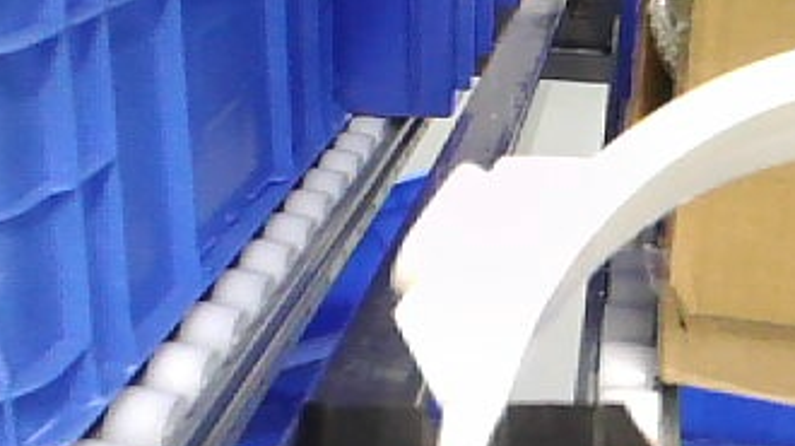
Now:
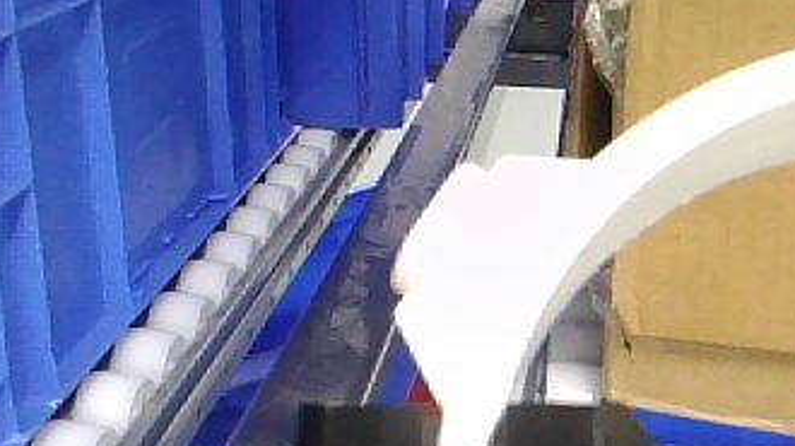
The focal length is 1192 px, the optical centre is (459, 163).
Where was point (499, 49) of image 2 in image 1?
[545, 43]
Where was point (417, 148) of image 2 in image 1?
[468, 136]
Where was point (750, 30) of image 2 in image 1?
out of view
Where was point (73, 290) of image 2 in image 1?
[148, 262]
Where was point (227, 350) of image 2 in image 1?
[287, 326]
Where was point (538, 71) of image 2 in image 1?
[582, 65]
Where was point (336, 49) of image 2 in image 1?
[388, 38]
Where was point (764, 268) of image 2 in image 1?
out of view
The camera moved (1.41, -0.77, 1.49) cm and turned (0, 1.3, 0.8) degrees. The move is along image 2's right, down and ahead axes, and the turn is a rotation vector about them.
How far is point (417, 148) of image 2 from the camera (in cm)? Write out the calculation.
Same point in image 1: (468, 136)
Lens distortion: small
Without the rotation = (468, 136) rotated by (0, -1.3, -0.8) degrees = (441, 136)
Shift in x = 441 - 417 = 24 px
Pixels from centre = 441 - 459 = -18 px
Depth = (focal length * move right - pixels from centre * move ahead) / shift = (1192 * 1.41 - (-18) * 1.49) / 24 = (1680.72 - (-26.82)) / 24 = 1707.54 / 24 = 71.1 cm
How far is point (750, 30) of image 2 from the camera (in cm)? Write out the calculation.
Same point in image 1: out of view, so can't triangulate
Estimated depth ≈ 42.5 cm
